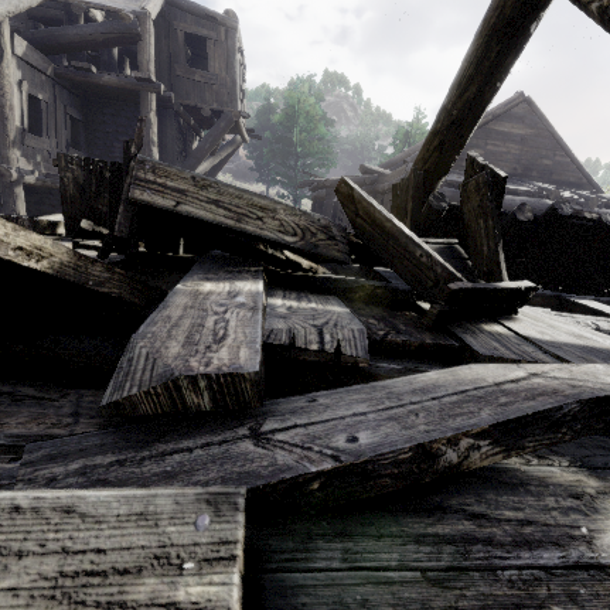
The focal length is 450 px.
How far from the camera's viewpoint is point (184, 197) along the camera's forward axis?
2.24 metres

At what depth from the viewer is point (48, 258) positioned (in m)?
1.35

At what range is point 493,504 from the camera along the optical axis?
40.5 inches

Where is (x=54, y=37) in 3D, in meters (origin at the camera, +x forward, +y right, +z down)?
(13.82, -6.47, -6.95)

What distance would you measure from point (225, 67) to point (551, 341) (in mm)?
16940

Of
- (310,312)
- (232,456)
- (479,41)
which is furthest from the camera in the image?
(479,41)

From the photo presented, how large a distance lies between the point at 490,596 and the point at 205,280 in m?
1.79

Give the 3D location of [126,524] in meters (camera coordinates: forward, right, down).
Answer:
(0.68, -0.26, 0.33)

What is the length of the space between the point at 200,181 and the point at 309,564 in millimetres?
1876

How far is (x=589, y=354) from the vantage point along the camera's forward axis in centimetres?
184

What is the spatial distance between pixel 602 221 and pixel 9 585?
7.29 meters

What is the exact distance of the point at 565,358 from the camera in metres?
1.70

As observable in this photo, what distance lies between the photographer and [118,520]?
69cm

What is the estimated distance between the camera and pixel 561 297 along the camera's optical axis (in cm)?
567

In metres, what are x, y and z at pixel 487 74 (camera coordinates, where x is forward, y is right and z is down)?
(4.46, 1.79, -2.22)

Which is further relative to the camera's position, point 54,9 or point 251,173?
point 251,173

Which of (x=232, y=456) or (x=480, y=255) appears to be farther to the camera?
(x=480, y=255)

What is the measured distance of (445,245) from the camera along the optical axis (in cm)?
349

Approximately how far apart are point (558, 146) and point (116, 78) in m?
15.6

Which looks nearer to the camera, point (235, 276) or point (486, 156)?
point (235, 276)

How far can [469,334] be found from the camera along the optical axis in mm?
1884

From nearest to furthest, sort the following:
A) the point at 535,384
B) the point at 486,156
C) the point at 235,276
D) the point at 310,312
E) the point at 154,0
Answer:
1. the point at 535,384
2. the point at 310,312
3. the point at 235,276
4. the point at 154,0
5. the point at 486,156

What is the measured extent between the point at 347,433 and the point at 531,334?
57.8 inches
